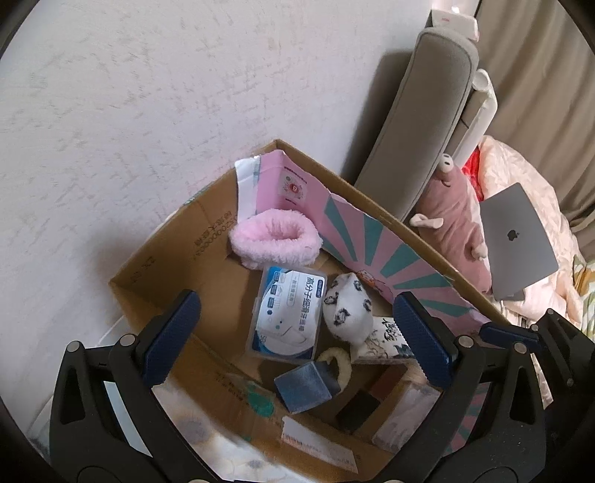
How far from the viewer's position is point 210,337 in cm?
17.8

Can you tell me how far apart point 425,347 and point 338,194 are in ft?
0.39

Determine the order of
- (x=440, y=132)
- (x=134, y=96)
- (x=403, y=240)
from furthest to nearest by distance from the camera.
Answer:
(x=440, y=132), (x=403, y=240), (x=134, y=96)

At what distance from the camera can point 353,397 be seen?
0.16m

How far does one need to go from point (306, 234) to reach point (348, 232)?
0.110 feet

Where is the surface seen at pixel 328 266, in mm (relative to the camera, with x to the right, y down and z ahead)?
(29, 34, 224)

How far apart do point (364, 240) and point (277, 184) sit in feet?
0.28

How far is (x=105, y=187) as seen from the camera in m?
0.09

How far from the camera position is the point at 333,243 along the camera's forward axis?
19.9 centimetres

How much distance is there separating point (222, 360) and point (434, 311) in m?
0.18

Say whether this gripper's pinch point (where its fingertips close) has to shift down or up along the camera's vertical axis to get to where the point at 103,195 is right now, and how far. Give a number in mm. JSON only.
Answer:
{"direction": "up", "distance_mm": 55}

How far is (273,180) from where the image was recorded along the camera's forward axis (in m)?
0.18

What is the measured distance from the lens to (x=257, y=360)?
17.4 centimetres

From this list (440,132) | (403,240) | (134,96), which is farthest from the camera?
(440,132)

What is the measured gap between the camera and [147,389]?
4.1 centimetres

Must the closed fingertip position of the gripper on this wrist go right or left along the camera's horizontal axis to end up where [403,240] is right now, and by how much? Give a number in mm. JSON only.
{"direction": "right", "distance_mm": 74}

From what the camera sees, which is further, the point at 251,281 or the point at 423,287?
the point at 251,281

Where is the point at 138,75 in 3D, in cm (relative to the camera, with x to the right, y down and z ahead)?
(-7.7, -7.6, 7.0)

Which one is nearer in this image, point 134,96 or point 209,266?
point 134,96

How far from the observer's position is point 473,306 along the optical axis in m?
0.12

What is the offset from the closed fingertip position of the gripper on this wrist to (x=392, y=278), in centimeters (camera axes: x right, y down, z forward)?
(7.8, 0.4, 4.7)

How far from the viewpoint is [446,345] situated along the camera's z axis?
2.40 inches

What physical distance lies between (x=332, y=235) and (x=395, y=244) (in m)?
0.06

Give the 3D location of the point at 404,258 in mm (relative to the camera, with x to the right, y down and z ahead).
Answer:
(78, 20, 156)

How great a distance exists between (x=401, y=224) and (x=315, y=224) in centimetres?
7.6

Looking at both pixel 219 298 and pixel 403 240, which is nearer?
pixel 403 240

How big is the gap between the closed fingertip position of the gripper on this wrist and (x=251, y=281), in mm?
94
